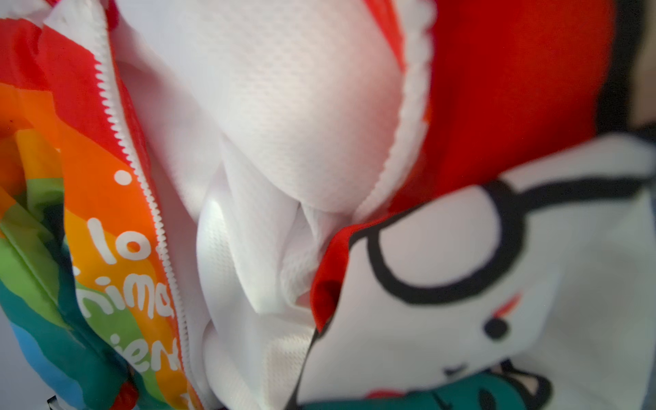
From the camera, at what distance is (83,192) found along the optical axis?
0.405 feet

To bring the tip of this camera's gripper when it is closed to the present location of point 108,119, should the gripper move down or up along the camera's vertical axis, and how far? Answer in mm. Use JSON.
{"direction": "up", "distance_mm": 86}

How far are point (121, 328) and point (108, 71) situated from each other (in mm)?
156

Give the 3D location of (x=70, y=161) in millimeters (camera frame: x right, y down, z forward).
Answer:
(-134, -17, 118)

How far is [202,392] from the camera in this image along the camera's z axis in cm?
14.4

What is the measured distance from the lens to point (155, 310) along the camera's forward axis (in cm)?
14.5

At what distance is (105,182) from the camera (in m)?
0.122

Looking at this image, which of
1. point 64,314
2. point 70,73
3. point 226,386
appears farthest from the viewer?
point 64,314

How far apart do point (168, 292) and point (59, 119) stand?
0.096 metres

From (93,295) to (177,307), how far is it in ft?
0.224

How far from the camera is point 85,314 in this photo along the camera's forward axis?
0.155 m

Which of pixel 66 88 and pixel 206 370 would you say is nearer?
pixel 66 88

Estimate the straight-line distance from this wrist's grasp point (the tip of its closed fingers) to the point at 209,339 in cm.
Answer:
8.4

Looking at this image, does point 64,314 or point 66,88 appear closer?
point 66,88

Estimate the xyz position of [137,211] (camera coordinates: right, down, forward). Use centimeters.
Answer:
(-10.5, 0.7, 12.5)

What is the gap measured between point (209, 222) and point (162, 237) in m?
0.047

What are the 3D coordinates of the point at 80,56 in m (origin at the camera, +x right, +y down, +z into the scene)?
(-0.112, -0.059, 0.102)

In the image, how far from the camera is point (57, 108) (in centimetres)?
10.9

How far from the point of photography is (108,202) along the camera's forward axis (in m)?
0.125

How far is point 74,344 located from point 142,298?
0.075m

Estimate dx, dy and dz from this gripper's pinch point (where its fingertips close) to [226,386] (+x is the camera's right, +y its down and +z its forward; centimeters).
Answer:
(-5.7, 4.8, 3.4)

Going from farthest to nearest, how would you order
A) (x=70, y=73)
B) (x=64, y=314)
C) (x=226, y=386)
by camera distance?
(x=64, y=314)
(x=226, y=386)
(x=70, y=73)

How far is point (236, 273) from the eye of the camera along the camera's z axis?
0.106 m

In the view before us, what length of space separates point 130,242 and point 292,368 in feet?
0.409

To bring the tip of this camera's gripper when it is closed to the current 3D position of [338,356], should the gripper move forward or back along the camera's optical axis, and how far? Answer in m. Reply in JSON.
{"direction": "back", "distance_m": 0.034}

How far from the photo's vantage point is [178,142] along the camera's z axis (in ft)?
0.382
